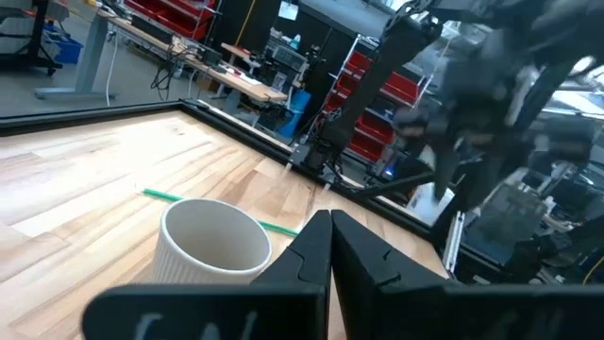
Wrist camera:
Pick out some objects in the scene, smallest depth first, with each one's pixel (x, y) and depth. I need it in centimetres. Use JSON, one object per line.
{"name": "white ribbed cup", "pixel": [201, 241], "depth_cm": 25.5}
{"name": "wooden desk", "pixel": [76, 224], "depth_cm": 31.0}
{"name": "green stick", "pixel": [149, 192], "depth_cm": 41.2}
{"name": "wooden desk", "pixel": [262, 93], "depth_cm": 217.3}
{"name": "blue plastic bin", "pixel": [70, 49], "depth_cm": 291.9}
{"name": "red storage bin", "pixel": [180, 23], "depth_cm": 390.7}

